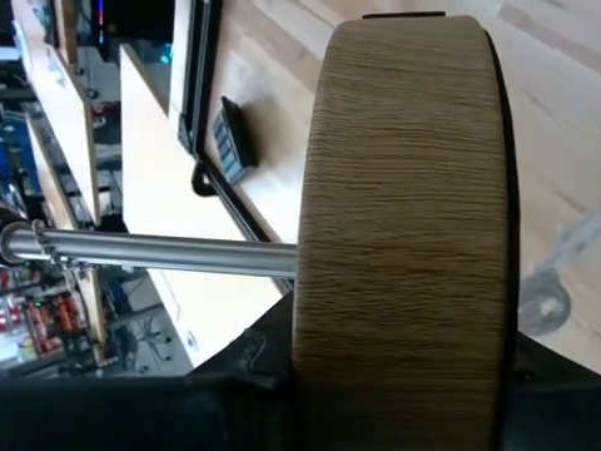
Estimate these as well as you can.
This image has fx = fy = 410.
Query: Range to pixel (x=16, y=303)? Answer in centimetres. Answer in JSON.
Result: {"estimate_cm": 411.2}
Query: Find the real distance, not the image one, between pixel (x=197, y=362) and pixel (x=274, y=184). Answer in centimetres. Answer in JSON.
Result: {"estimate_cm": 91.1}
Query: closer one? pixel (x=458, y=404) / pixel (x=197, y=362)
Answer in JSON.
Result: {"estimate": "pixel (x=458, y=404)"}
